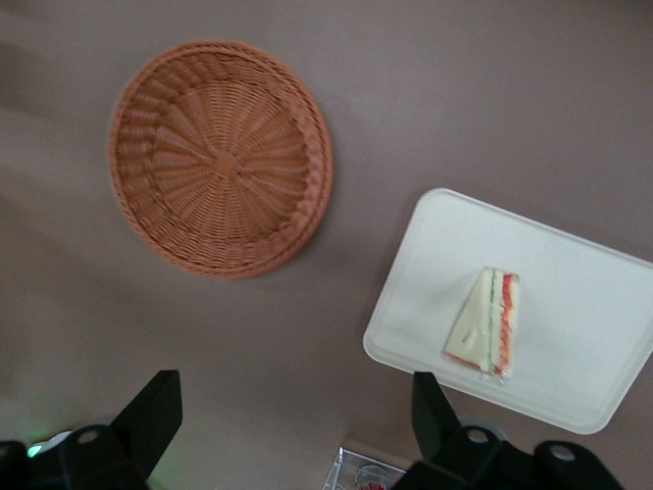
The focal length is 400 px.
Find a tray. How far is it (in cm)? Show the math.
Location: (586, 315)
Edges: (487, 401), (550, 227)
Size in pixels = √((550 − 487)² + (401 − 227)²) = 185 px
Actual size ≈ 26.8 cm
Distance = focal length × actual size / size in pixels = 400 × 26.8 / 185 = 57.9 cm
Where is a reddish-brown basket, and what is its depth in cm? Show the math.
Location: (220, 157)
Edges: (220, 41), (220, 277)
Size in pixels = 277 − 41 = 236 px
Actual size ≈ 29.0 cm
Distance = focal length × actual size / size in pixels = 400 × 29.0 / 236 = 49.2 cm
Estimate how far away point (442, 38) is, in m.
0.489
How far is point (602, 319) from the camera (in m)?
0.546
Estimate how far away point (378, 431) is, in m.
0.617
